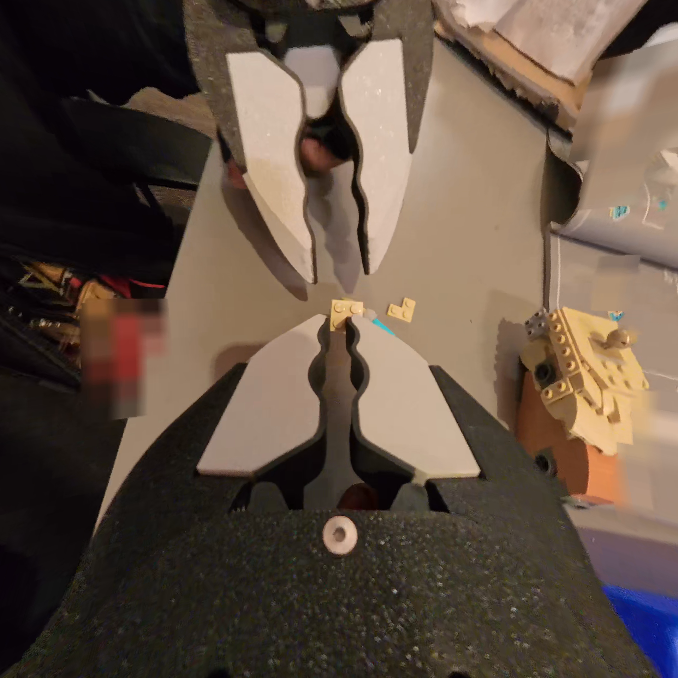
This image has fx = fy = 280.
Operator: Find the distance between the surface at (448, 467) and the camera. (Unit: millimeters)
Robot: 65 millimeters
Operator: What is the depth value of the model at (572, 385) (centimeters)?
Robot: 13.8 centimeters
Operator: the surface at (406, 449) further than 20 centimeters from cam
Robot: no
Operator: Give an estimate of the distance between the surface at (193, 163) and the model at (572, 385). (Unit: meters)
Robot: 0.403 meters
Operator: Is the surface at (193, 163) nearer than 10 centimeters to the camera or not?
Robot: no
